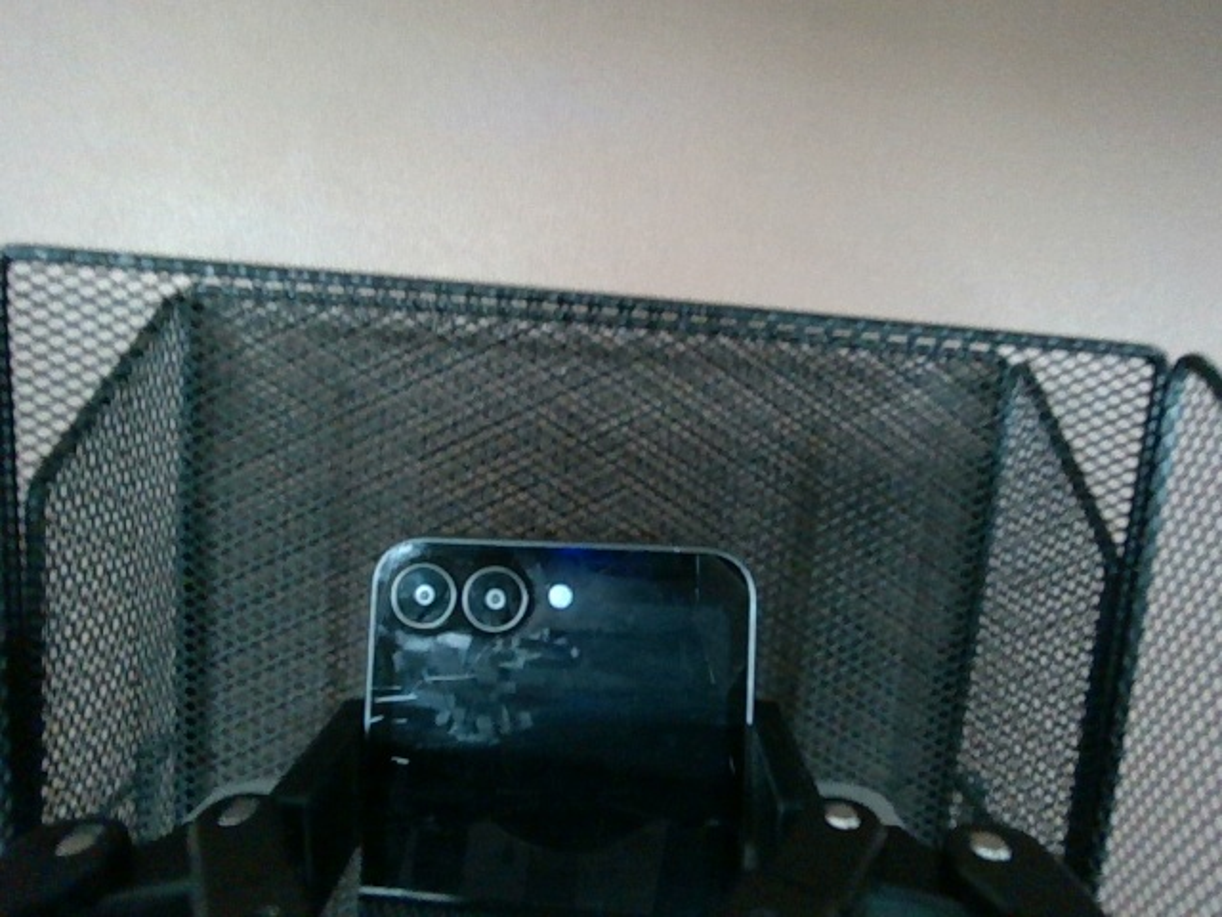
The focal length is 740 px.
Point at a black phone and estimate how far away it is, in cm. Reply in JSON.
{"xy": [562, 692], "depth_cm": 13.7}
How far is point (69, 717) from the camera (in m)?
0.17
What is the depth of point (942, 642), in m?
0.23
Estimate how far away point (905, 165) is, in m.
0.22
